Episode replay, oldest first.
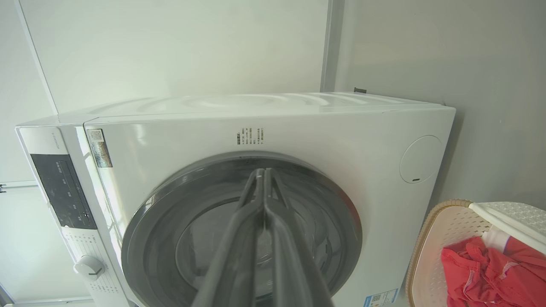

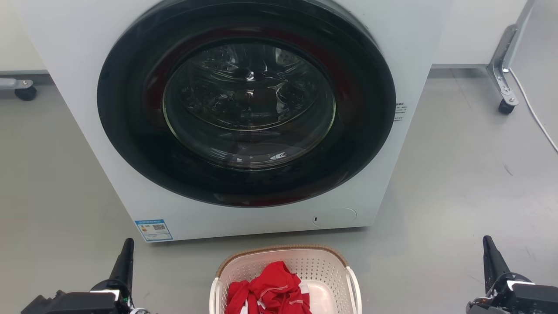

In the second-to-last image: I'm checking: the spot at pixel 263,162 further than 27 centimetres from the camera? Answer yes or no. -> Yes
